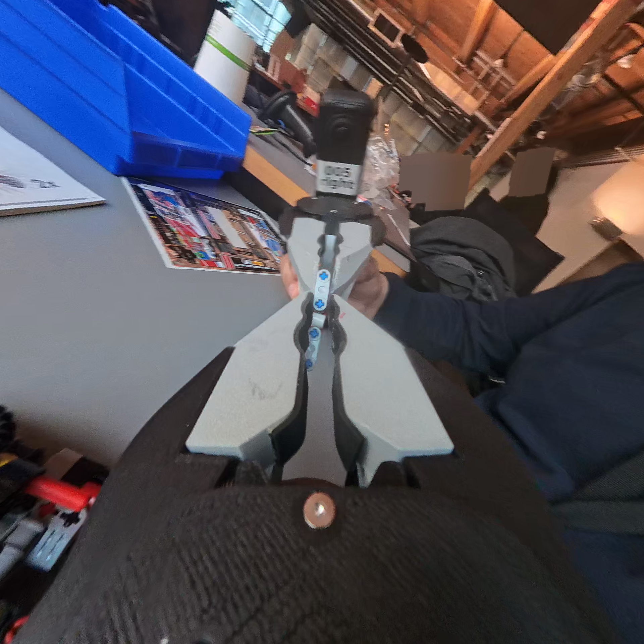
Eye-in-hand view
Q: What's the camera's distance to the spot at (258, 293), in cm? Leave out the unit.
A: 28.3
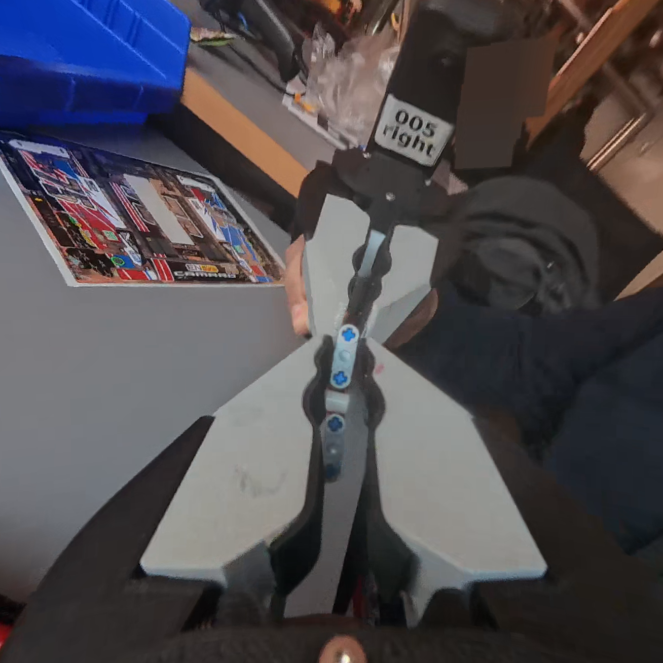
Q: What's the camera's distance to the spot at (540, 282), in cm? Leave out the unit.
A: 92.9
